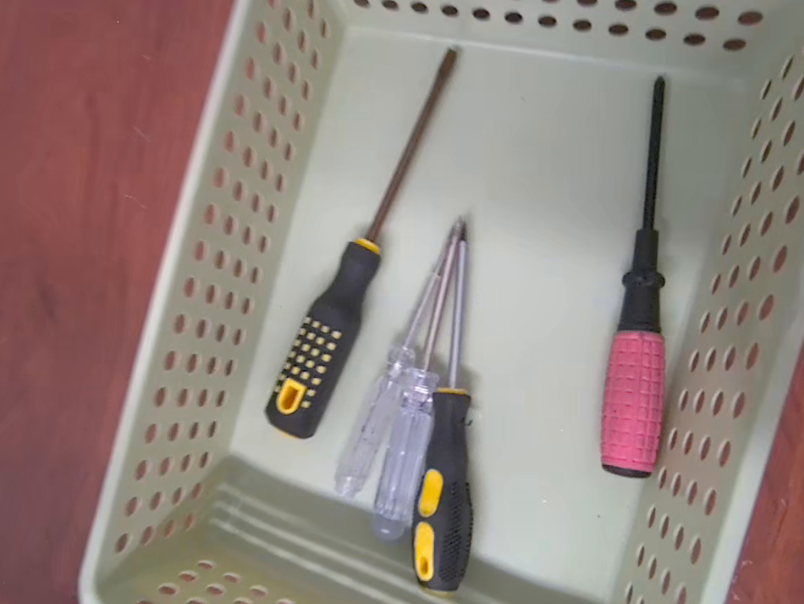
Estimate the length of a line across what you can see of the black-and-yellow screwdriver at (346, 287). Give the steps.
True size ≈ 18.8 cm
Edge pixels: (285, 432), (444, 55)
Size in the image = √((444 - 285)² + (432 - 55)²) = 409 px
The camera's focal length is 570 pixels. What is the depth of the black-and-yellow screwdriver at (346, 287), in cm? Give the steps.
Distance = focal length · true size / size in the image = 570 · 18.8 / 409 = 26.2 cm
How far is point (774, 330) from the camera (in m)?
0.170
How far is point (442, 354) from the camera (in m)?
0.274
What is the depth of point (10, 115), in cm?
36.5
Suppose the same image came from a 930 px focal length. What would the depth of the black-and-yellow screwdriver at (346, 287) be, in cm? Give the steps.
Distance = focal length · true size / size in the image = 930 · 18.8 / 409 = 42.7 cm
